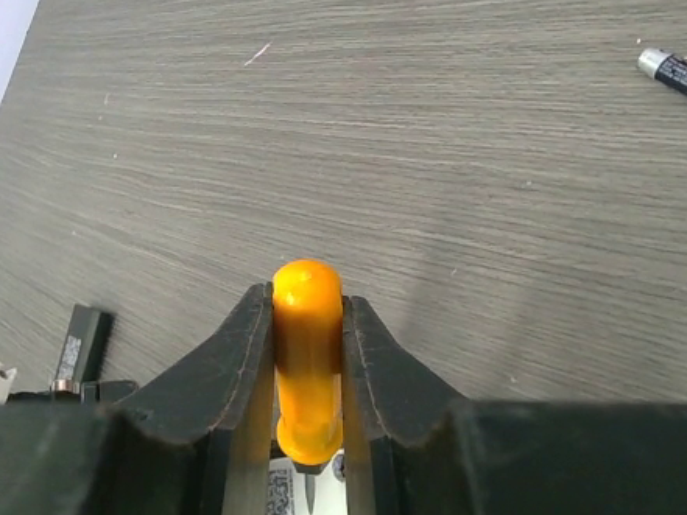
Query: Guess how far the point at <186, 245> is from the lens.
Result: approximately 39.4cm
Query: how far away is the point at <600, 168> from the point at <556, 234>
Result: approximately 3.1cm
Query: How much further away from here is the point at <112, 209> than the point at <662, 372>?
Result: approximately 24.4cm
Query: Which would the camera see as farther away: the point at <556, 234> or the point at <72, 288>?
Result: the point at <72, 288>
Query: What distance separates the point at <415, 276> from the camera?
Result: approximately 28.4cm
Query: 58cm: is the point at <600, 168> farther than that from the camera?
Result: no
